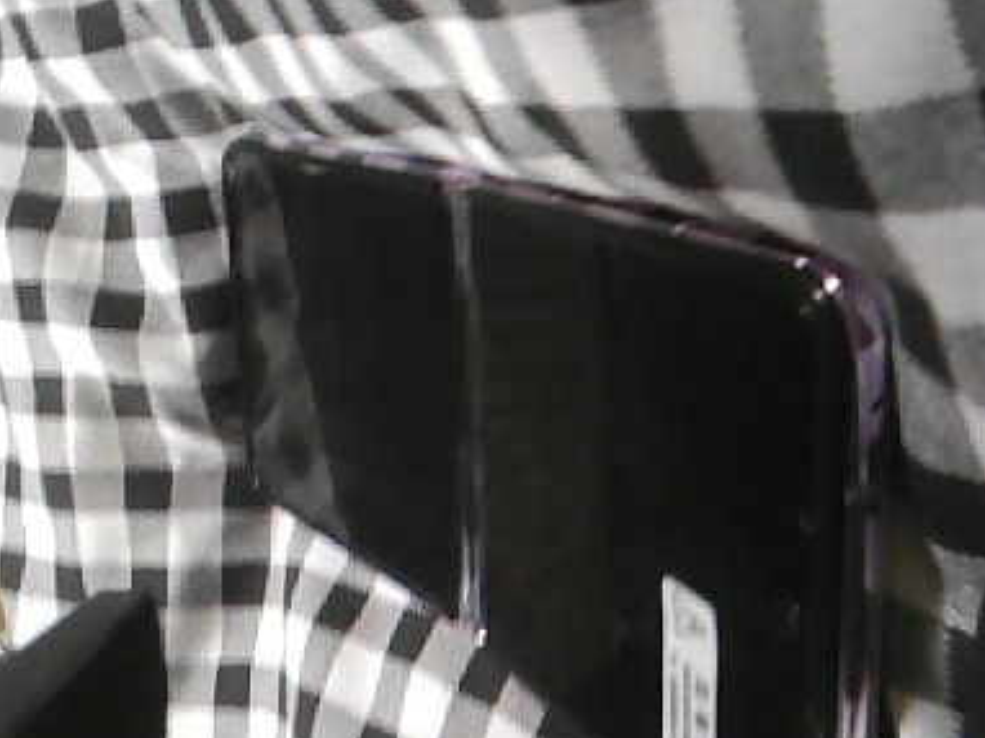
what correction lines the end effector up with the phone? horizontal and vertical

0 cm to the right and 1 cm up

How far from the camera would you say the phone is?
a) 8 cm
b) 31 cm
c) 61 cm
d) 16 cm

d

